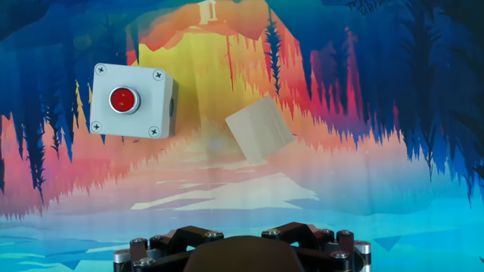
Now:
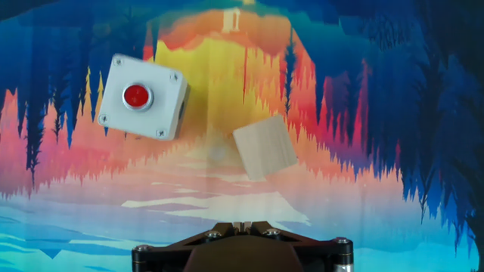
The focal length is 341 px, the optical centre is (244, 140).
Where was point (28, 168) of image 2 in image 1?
[35, 187]
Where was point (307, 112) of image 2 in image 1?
[298, 89]
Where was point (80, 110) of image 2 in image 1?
[75, 123]
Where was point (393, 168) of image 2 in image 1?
[393, 131]
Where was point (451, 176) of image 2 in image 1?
[454, 129]
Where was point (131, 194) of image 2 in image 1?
[139, 197]
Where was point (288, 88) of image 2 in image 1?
[275, 68]
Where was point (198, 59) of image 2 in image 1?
[181, 54]
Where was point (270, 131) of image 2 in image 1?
[261, 113]
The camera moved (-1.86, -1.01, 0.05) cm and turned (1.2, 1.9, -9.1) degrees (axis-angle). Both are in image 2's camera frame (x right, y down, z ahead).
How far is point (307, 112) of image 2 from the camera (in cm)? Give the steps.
In image 1: (298, 89)
Lens distortion: small
Corrected for the turn = (298, 89) rotated by (-1.2, -1.9, 9.1) degrees = (293, 105)
Parallax in x = 293 - 307 = -14 px
Pixels from centre = 293 - 244 = 49 px
Depth = (focal length * move right - pixels from centre * move ahead) / parallax = (341 * (-1.86) - 49 * 0.05) / (-14) = (-634.26 - 2.45) / (-14) = -636.71 / (-14) = 45.5 cm
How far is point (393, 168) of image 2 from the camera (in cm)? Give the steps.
In image 1: (393, 131)
Lens distortion: small
Corrected for the turn = (393, 131) rotated by (-1.2, -1.9, 9.1) degrees = (379, 161)
Parallax in x = 379 - 393 = -14 px
Pixels from centre = 379 - 244 = 135 px
Depth = (focal length * move right - pixels from centre * move ahead) / parallax = (341 * (-1.86) - 135 * 0.05) / (-14) = (-634.26 - 6.75) / (-14) = -641.01 / (-14) = 45.8 cm
